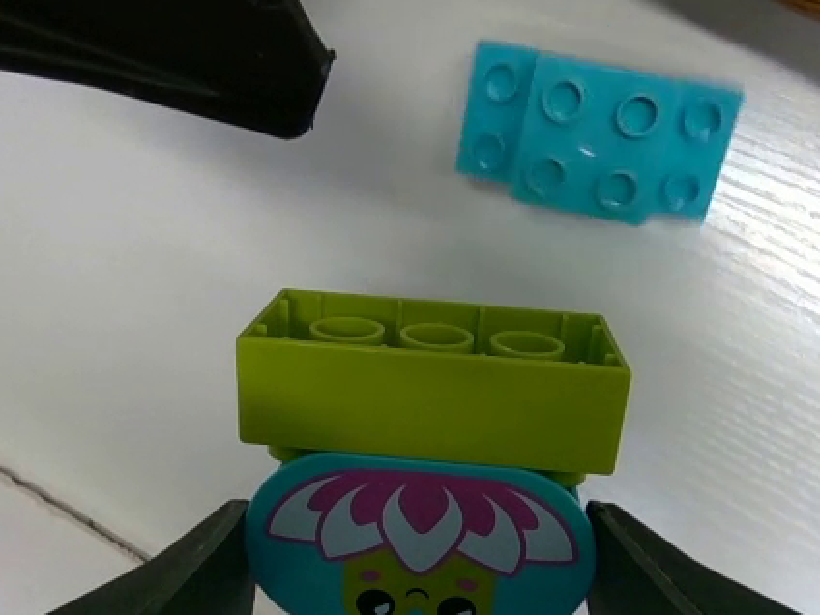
Input: Does the width of the cyan lego at 586,138 exceed 15 mm?
a) No b) Yes
Output: b
Input: right or left: to end up in the horizontal centre of the frame, which way does the cyan lego at 586,138 move?
a) left b) right
Output: a
